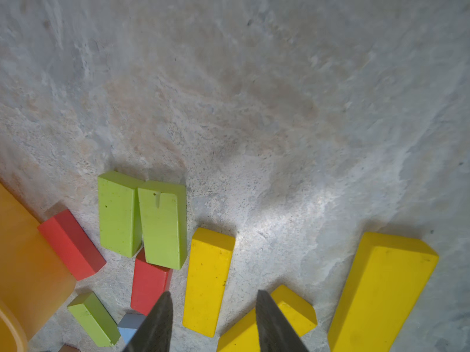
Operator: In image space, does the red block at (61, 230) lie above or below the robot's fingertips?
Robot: above
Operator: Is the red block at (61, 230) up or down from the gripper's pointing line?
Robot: down
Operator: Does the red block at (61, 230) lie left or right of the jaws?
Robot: left
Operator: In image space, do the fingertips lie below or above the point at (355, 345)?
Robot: above
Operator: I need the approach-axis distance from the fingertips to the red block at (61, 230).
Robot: 7 centimetres
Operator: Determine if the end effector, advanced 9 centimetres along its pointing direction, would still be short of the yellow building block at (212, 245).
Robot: nope
